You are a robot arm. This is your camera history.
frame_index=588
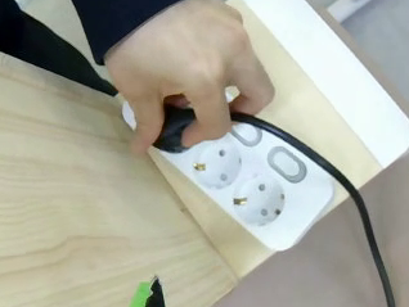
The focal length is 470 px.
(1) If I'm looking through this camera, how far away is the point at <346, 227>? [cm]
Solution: 40.0 cm
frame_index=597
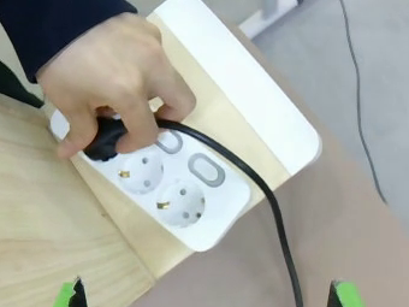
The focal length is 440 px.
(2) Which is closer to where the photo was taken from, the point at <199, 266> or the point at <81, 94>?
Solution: the point at <81, 94>
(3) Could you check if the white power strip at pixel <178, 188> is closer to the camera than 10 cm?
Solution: no
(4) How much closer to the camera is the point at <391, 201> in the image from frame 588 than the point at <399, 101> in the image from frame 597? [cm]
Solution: 87.1 cm
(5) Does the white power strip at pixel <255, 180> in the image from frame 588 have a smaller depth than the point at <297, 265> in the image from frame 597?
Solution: yes
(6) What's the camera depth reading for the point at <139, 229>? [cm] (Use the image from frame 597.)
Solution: 37.0 cm
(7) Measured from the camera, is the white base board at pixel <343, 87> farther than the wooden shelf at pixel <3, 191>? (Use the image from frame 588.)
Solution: yes
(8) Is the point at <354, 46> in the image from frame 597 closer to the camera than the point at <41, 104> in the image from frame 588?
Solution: no
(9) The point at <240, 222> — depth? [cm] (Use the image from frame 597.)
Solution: 41.8 cm
